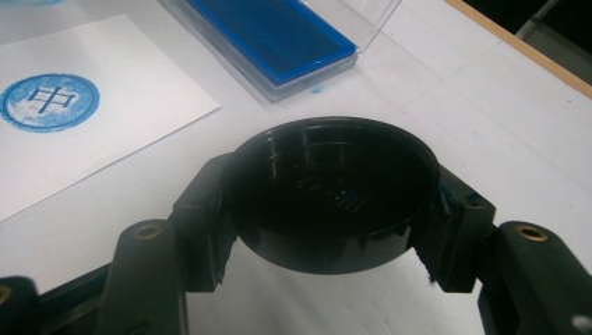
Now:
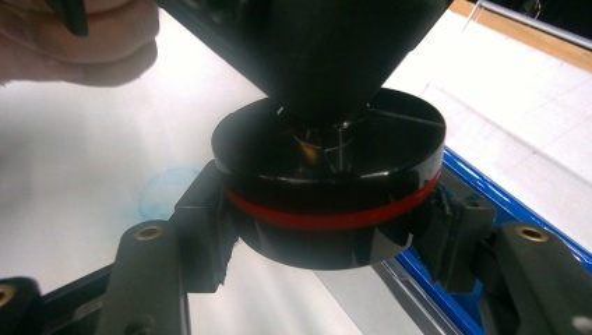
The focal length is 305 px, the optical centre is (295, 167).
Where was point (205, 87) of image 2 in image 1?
out of view
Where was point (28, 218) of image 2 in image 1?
out of view
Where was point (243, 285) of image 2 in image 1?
[92, 48]
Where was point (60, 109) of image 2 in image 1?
out of view
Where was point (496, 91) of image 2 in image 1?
out of view
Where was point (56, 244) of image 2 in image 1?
out of view
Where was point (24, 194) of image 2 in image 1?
out of view
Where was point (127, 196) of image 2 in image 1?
out of view
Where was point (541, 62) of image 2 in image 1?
out of view
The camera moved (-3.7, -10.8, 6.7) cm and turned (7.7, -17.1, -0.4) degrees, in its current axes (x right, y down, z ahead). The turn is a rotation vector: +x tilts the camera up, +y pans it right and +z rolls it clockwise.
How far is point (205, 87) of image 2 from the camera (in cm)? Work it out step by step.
Match in image 1: out of view, so can't triangulate
Depth: about 27.2 cm
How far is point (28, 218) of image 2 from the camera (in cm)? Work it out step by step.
Match in image 1: out of view, so can't triangulate
Depth: about 18.2 cm
